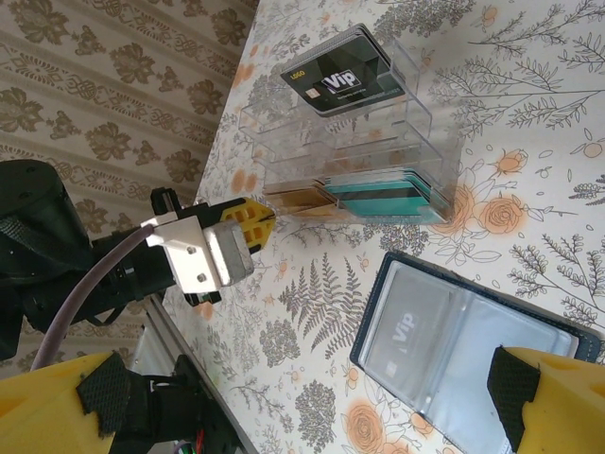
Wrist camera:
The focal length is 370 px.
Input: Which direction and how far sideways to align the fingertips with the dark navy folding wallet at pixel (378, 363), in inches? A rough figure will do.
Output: right by 2 in
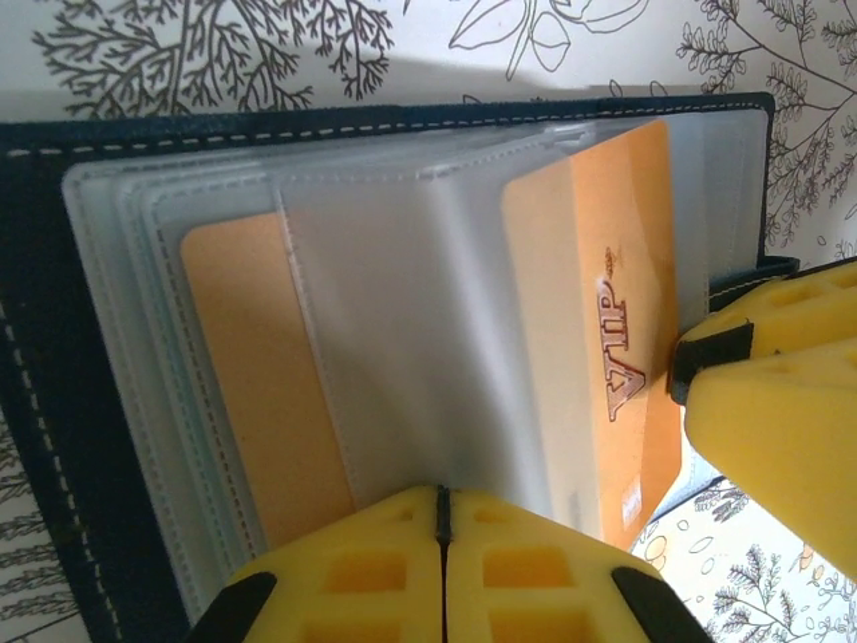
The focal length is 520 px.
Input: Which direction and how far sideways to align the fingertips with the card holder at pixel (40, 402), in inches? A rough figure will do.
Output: left by 2 in
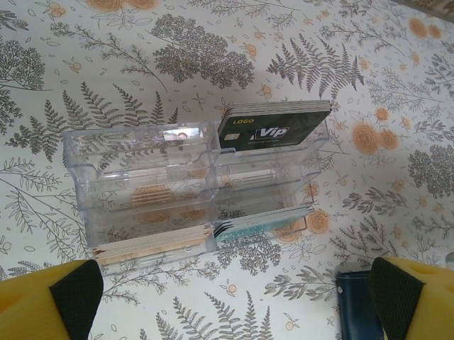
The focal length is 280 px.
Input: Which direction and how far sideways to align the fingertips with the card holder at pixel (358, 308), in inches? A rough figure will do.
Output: right by 5 in
